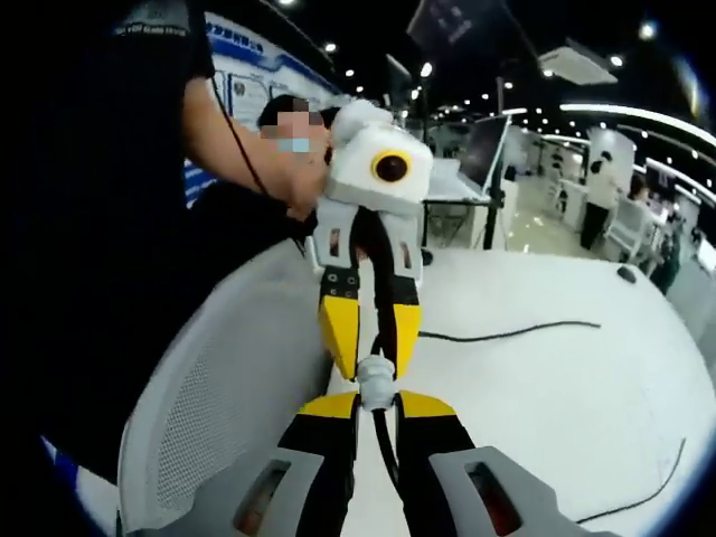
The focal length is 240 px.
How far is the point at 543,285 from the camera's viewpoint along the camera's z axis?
46.4 cm

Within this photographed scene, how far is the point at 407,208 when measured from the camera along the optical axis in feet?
0.59

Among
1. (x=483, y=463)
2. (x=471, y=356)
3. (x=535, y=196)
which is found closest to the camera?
(x=483, y=463)

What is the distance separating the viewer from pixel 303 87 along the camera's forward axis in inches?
80.82

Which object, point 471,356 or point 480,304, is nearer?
point 471,356

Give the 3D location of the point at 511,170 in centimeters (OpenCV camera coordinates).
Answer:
(329.1, -247.7, 434.7)

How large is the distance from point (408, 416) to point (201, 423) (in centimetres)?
20.7

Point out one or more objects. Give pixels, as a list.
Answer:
- black cable [386,439]

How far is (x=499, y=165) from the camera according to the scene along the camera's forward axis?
570mm

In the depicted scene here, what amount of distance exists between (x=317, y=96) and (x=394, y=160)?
3.28 metres

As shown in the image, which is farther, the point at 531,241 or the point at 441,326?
the point at 531,241

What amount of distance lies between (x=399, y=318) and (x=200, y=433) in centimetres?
21.5

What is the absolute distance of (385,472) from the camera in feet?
0.63

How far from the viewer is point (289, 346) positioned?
305 mm

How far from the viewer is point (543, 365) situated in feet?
0.95

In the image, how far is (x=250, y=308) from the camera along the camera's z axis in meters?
0.27

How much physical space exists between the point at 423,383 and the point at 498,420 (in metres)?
0.12

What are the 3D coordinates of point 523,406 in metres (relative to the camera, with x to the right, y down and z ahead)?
(0.211, 0.177, 0.239)
